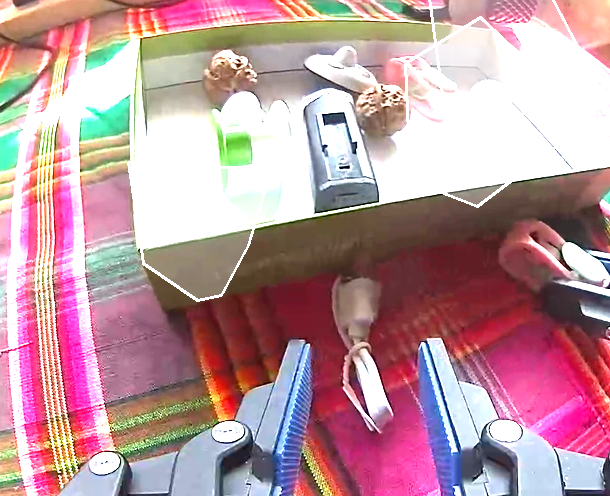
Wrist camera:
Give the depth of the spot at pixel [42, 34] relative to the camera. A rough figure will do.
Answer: Its depth is about 28 centimeters.
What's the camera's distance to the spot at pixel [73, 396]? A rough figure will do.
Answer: That's 12 centimeters.
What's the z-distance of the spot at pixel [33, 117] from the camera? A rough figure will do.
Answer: Roughly 21 centimeters from the viewpoint.
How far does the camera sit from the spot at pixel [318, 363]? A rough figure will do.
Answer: The spot at pixel [318, 363] sits about 14 centimeters away.
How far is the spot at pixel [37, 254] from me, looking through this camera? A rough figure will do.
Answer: Estimated at 15 centimeters.
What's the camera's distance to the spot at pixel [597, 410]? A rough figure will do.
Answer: The camera is 13 centimeters from the spot at pixel [597, 410].
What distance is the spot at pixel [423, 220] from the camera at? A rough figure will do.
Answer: 15 centimeters, roughly.
